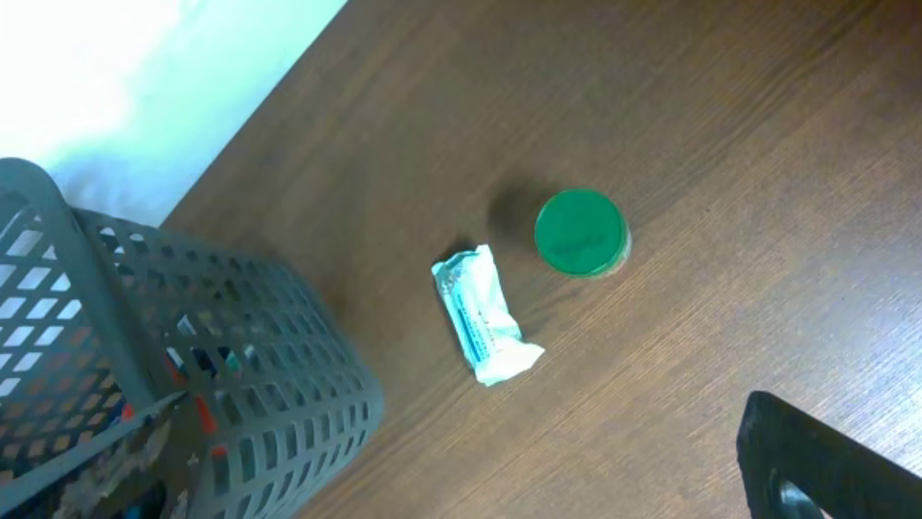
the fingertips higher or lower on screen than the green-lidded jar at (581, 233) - lower
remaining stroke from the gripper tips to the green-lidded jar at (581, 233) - 28.2 centimeters
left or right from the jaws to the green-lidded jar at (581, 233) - right
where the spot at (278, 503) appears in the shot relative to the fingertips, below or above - below
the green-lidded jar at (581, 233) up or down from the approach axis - down
